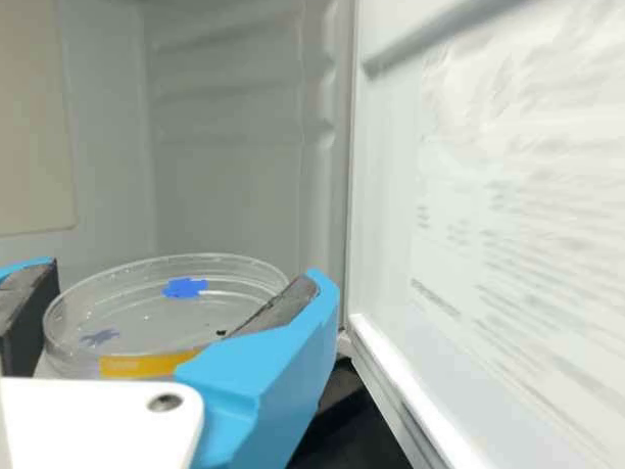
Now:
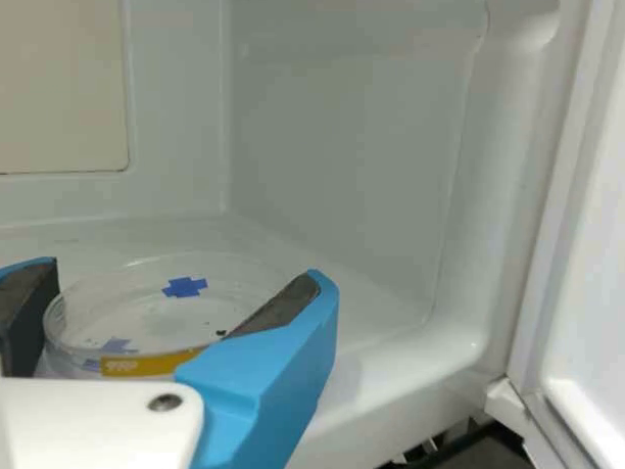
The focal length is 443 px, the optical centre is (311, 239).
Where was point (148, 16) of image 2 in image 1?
[89, 115]
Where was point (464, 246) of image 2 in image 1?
[310, 255]
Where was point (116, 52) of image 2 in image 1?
[65, 141]
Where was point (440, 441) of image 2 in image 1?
hidden
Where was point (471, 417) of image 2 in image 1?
hidden
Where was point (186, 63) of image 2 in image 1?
[118, 145]
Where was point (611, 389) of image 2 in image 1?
[375, 315]
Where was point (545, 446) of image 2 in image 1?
[359, 359]
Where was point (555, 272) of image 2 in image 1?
[352, 263]
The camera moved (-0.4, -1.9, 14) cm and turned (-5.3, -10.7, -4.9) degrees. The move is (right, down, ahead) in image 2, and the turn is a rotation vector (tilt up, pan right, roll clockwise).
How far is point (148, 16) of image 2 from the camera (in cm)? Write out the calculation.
Same point in image 1: (89, 115)
Lens distortion: small
Corrected for the turn = (89, 115) rotated by (5.3, 10.7, 4.9) degrees = (192, 65)
Parallax in y = 65 - 16 = 49 px
Pixels from centre = 65 - 239 = -174 px
Depth = (focal length × move down - pixels from centre × move ahead) / parallax = (443 × (-1.9) - (-174) × 14) / 49 = (-841.7 - (-2436)) / 49 = 1594.3 / 49 = 32.5 cm
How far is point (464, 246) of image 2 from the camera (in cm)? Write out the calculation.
Same point in image 1: (310, 255)
Lens distortion: small
Corrected for the turn = (310, 255) rotated by (5.3, 10.7, 4.9) degrees = (394, 217)
Parallax in x = 394 - 464 = -70 px
Pixels from centre = 394 - 311 = 83 px
Depth = (focal length × move right - pixels from centre × move ahead) / parallax = (443 × (-0.4) - 83 × 14) / (-70) = (-177.2 - 1162) / (-70) = -1339.2 / (-70) = 19.1 cm
